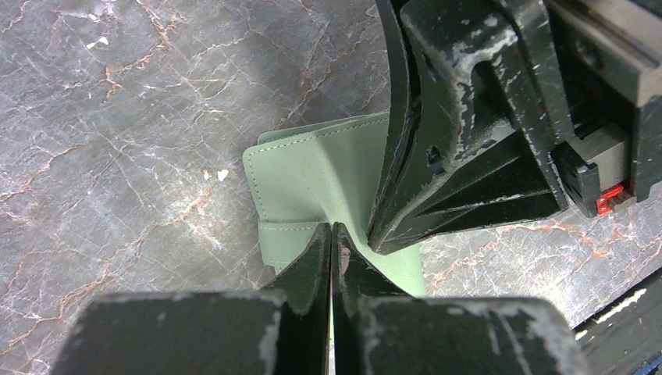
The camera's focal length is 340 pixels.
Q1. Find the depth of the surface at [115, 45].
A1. 15.2 centimetres

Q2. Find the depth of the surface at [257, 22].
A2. 16.4 centimetres

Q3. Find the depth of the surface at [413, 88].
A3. 9.7 centimetres

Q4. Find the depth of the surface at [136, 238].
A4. 16.5 centimetres

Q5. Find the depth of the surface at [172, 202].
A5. 16.7 centimetres

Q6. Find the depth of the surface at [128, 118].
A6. 15.8 centimetres

